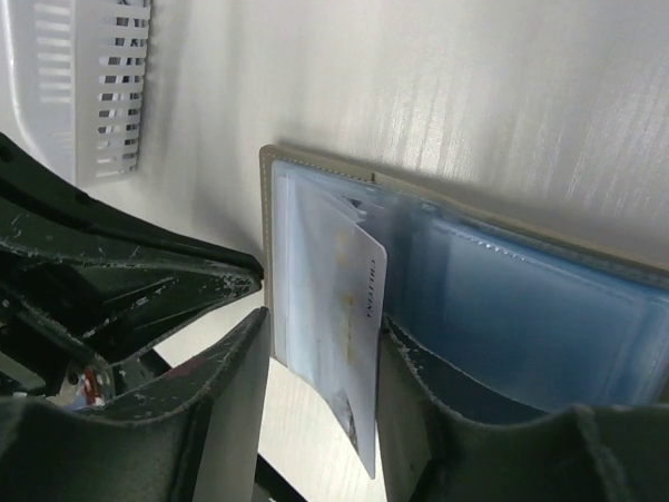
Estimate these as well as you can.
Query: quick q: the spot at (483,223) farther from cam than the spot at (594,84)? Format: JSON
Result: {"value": true}
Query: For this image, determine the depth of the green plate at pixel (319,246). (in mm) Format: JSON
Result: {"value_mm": null}
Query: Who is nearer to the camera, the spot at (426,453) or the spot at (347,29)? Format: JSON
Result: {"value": "spot at (426,453)"}
